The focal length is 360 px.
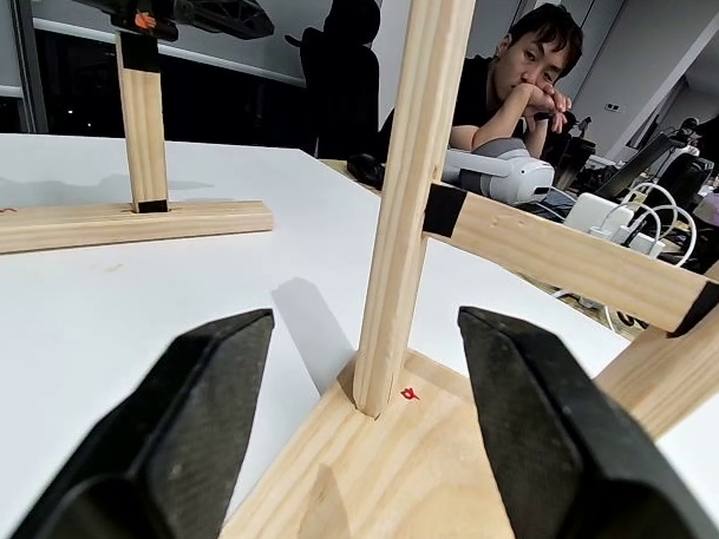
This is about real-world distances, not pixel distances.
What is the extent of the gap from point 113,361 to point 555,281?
23.1 cm

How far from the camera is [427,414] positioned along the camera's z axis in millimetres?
188

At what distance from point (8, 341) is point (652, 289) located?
31.3 cm

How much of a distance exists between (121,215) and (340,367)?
0.218 meters

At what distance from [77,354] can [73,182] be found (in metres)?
0.247

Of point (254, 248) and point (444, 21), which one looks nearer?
point (444, 21)

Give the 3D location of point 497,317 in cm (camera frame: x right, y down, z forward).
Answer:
(3.4, 1.2, 8.8)

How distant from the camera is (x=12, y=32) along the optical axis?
0.962 metres

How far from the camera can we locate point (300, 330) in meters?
0.259

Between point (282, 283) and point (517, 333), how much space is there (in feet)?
0.829

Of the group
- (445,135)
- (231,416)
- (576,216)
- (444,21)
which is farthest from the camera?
(576,216)

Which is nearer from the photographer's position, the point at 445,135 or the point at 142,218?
the point at 445,135

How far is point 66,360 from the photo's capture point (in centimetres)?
19.5

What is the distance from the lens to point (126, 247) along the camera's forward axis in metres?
0.298

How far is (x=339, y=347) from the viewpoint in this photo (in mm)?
254

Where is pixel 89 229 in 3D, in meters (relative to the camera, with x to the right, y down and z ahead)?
(-0.207, -0.030, 0.281)

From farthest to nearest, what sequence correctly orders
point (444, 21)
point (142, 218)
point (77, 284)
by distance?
point (142, 218), point (77, 284), point (444, 21)

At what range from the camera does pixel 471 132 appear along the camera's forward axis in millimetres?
1029

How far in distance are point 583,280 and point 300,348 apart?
17.3 centimetres

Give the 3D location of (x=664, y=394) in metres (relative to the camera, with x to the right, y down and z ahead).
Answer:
(0.116, 0.048, 0.131)

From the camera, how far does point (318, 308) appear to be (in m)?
0.286

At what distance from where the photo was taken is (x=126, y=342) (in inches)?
8.46
